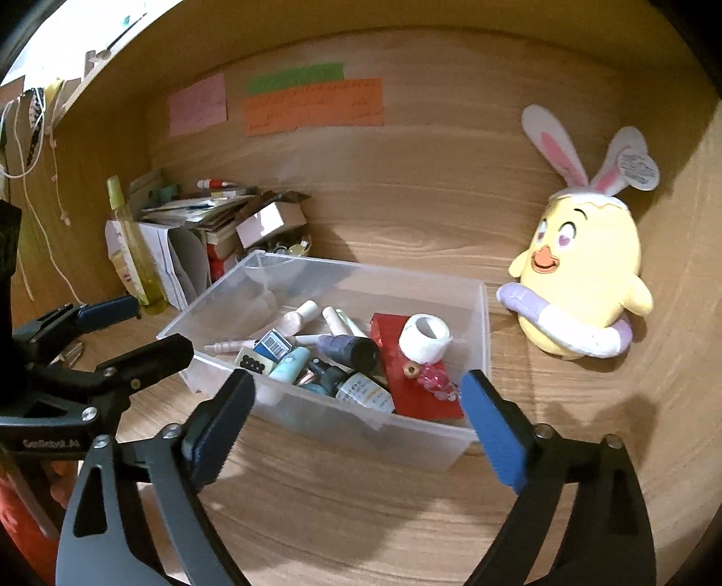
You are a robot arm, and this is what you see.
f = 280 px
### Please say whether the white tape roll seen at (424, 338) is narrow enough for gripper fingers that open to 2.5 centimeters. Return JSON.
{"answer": false}

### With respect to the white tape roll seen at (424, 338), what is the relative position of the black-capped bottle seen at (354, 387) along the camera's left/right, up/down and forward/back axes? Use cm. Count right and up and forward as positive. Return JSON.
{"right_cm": -5.4, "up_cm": -3.3, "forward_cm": -1.5}

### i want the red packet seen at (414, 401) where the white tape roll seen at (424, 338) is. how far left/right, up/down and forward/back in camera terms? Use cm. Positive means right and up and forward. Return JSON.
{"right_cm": 1.1, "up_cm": 4.2, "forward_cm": 2.4}

